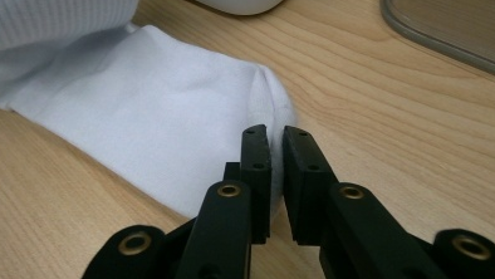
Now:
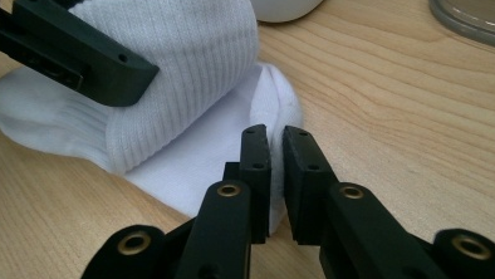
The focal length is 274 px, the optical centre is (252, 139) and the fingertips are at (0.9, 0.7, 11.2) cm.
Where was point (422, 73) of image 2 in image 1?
[368, 68]
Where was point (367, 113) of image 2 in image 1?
[316, 102]
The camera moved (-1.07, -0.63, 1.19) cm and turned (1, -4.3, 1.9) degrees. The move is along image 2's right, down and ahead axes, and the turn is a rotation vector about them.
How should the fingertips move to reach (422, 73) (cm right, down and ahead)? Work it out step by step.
In image 1: (368, 68)
Lens distortion: small
With the camera's turn undone = (368, 68) rotated by (-1, 4.3, -1.9) degrees = (390, 66)
Parallax in x = 390 − 422 = -32 px
Pixels from centre = 390 − 252 = 138 px
Depth = (focal length × move right − pixels from centre × move ahead) / parallax = (274 × (-1.07) − 138 × 1.19) / (-32) = (-293.18 − 164.22) / (-32) = -457.4 / (-32) = 14.3 cm
Right of the camera = (x − centre x) × depth / focal length = (422 − 252) × 14.3 / 274 = 8.9 cm
Down from the camera = (y − centre y) × depth / focal length = (73 − 139) × 14.3 / 274 = -3.4 cm
From the fingertips = (right, down, depth) − fingertips = (8.9, -3.4, 14.3) − (0.9, 0.7, 11.2) = (8.0, -4.1, 3.1) cm
Would the fingertips close on that exact spot? no
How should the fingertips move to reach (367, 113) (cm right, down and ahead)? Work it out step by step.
In image 1: (316, 102)
Lens distortion: small
With the camera's turn undone = (316, 102) rotated by (-1, 4.3, -1.9) degrees = (337, 104)
Parallax in x = 337 − 367 = -30 px
Pixels from centre = 337 − 252 = 85 px
Depth = (focal length × move right − pixels from centre × move ahead) / parallax = (274 × (-1.07) − 85 × 1.19) / (-30) = (-293.18 − 101.15) / (-30) = -394.33 / (-30) = 13.1 cm
Right of the camera = (x − centre x) × depth / focal length = (367 − 252) × 13.1 / 274 = 5.5 cm
Down from the camera = (y − centre y) × depth / focal length = (113 − 139) × 13.1 / 274 = -1.2 cm
From the fingertips = (right, down, depth) − fingertips = (5.5, -1.2, 13.1) − (0.9, 0.7, 11.2) = (4.6, -1.9, 1.9) cm
Would the fingertips close on that exact spot? no
